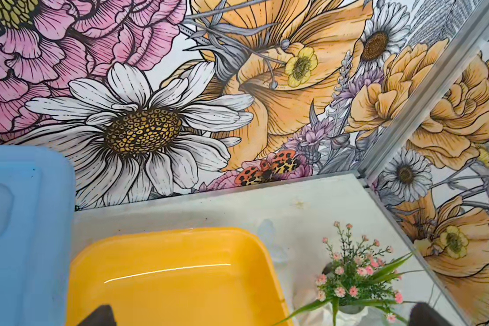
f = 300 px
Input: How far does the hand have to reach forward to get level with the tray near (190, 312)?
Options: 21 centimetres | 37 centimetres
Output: 21 centimetres
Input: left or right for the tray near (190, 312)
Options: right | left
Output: left
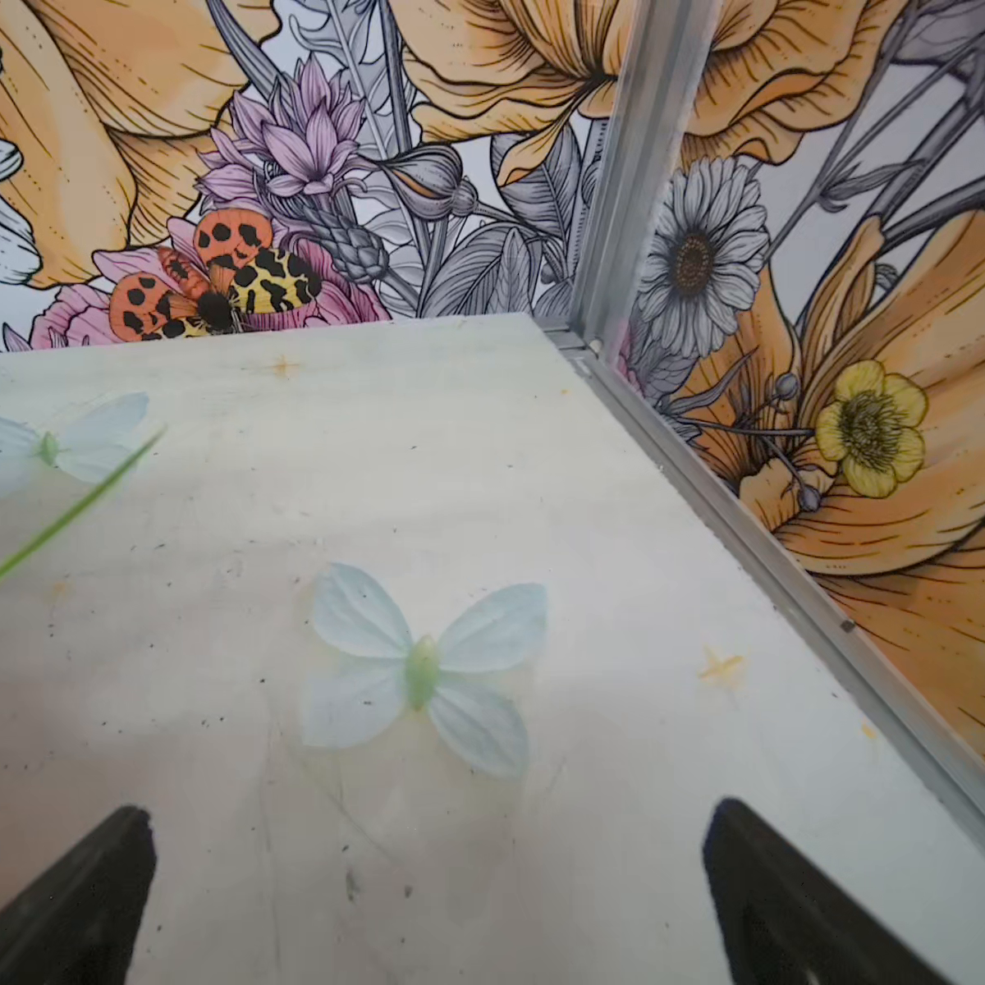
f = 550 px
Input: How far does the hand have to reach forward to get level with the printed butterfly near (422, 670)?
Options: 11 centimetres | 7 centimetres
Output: 11 centimetres
